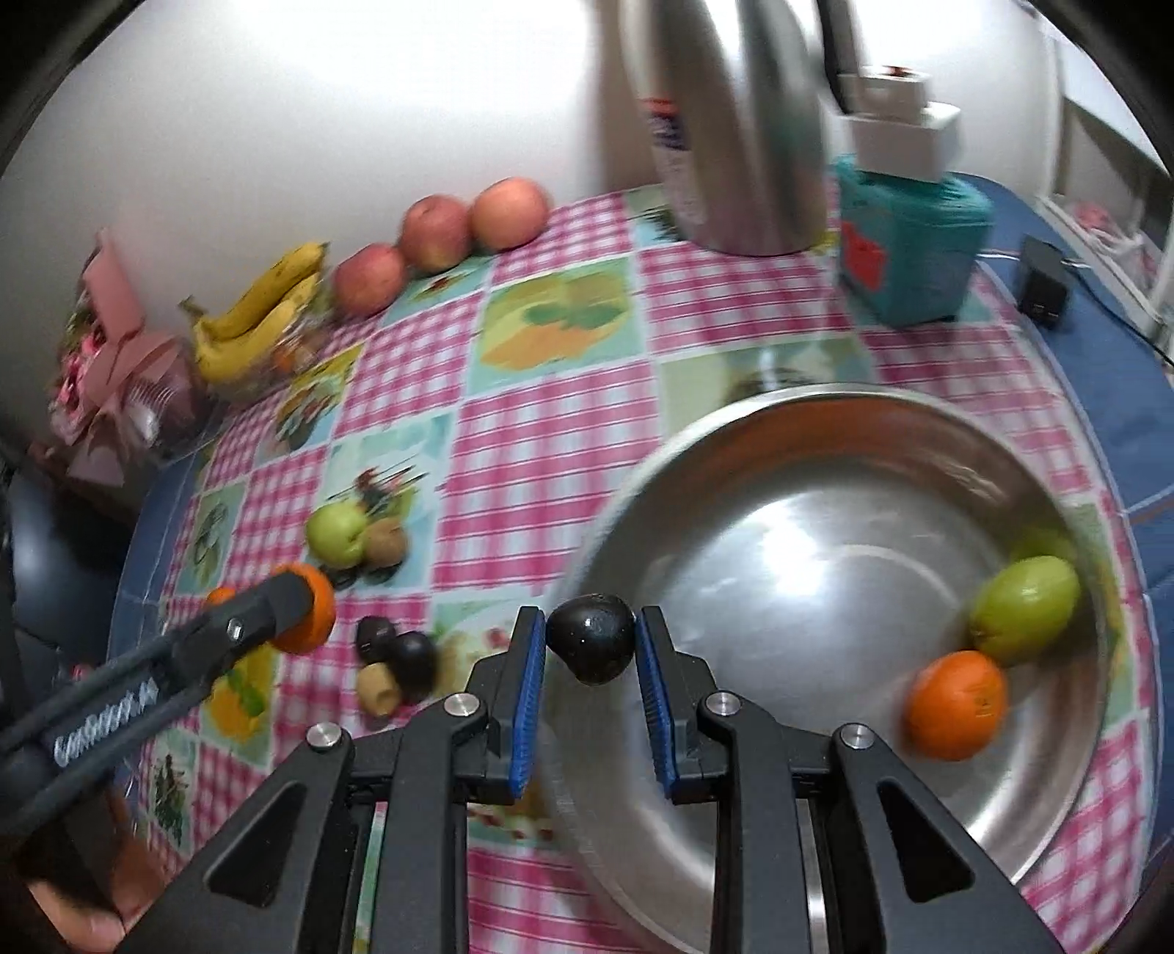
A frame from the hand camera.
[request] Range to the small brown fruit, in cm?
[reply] 18.3 centimeters
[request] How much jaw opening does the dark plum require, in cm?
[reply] 2.4 centimeters
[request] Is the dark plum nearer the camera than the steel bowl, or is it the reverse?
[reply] The dark plum
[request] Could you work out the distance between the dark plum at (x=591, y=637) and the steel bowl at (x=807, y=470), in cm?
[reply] 12.3 centimeters
